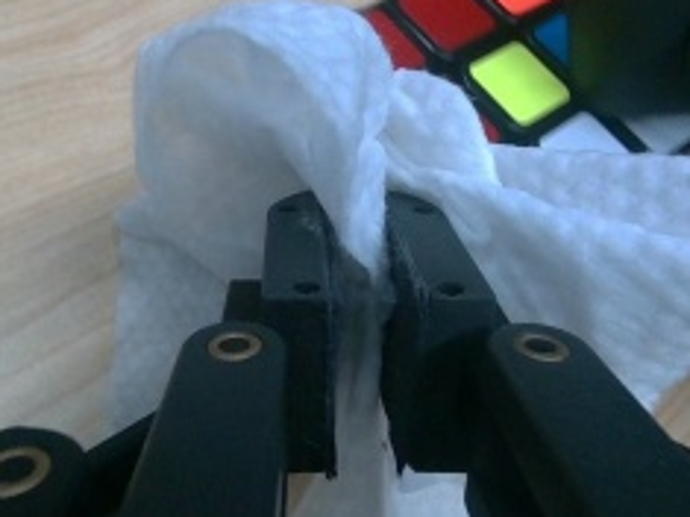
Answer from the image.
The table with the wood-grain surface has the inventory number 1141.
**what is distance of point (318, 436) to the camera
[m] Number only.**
0.075

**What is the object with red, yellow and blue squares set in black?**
It looks like a Rubik's cube.

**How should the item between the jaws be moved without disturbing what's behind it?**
Keep a firm grip and lift it straight up before moving it sideways, so its loose folds don't drag on anything nearby.

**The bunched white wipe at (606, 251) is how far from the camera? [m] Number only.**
0.084

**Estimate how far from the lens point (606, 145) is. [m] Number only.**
0.114

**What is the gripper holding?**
It is holding a bunched-up white wipe or cloth with a textured surface.

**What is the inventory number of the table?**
The table's inventory number is 1141.

